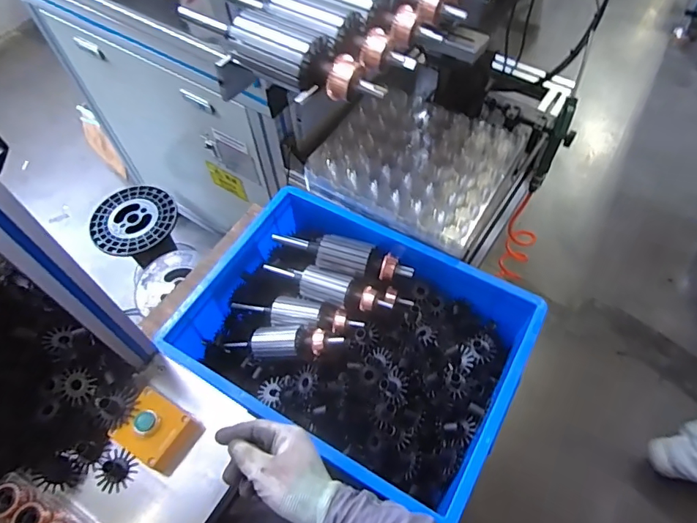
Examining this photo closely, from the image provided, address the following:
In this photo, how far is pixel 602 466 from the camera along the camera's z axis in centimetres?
120.7

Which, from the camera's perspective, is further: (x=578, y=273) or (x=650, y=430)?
(x=578, y=273)

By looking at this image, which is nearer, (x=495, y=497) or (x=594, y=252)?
(x=495, y=497)

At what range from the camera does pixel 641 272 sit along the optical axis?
1.46 m

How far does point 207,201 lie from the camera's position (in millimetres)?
1548

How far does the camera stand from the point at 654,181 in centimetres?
177.4

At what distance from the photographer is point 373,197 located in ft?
2.65

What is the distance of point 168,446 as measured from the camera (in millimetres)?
592

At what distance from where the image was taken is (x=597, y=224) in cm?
155.2

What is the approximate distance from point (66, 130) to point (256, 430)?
1872 millimetres

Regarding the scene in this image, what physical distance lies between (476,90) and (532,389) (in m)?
0.89

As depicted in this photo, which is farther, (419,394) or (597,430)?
(597,430)

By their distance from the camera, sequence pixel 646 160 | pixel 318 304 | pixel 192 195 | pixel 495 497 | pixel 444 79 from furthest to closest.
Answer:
pixel 646 160
pixel 192 195
pixel 495 497
pixel 444 79
pixel 318 304

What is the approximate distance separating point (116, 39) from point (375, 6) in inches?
37.61

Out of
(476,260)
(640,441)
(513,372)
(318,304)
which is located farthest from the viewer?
(640,441)

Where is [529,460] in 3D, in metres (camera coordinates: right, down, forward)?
(0.493, 0.540, 1.311)

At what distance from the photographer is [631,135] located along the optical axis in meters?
1.88

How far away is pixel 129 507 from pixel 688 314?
5.042 feet

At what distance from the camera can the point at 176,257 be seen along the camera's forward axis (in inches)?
48.84

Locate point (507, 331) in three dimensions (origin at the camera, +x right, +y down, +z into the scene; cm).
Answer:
(26.6, 11.7, 80.5)

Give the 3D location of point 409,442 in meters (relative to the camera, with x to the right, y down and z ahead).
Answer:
(0.086, 0.255, 0.681)

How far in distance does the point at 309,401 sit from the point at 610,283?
47.11 inches

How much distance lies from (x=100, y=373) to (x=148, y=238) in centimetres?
72.1
